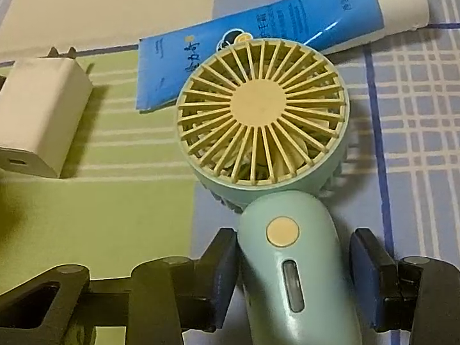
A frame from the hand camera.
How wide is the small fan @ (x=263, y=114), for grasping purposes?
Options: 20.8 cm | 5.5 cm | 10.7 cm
5.5 cm
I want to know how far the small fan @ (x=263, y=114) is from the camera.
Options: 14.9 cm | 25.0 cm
14.9 cm
